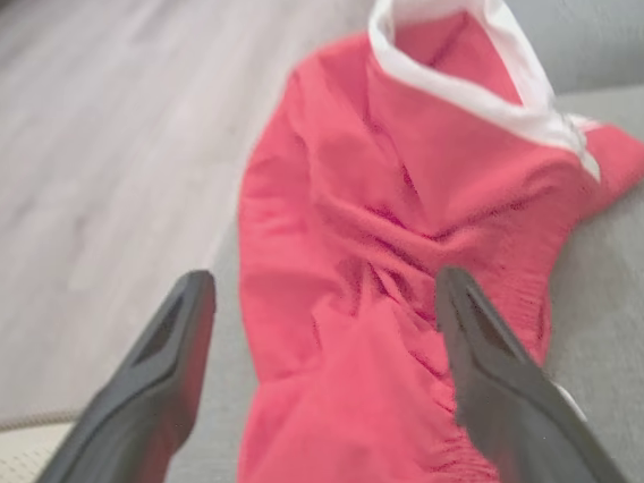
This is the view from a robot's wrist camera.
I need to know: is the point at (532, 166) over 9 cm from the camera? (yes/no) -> yes
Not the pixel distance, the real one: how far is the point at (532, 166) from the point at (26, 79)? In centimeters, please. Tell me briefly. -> Roughly 173 cm in a straight line.
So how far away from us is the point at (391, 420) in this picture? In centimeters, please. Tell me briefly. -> Depth: 18 cm.
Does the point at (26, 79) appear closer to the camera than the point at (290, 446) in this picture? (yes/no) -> no
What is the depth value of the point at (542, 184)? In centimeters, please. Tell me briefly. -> 22 cm or so.
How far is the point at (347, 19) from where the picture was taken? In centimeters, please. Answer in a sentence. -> That's 141 cm.
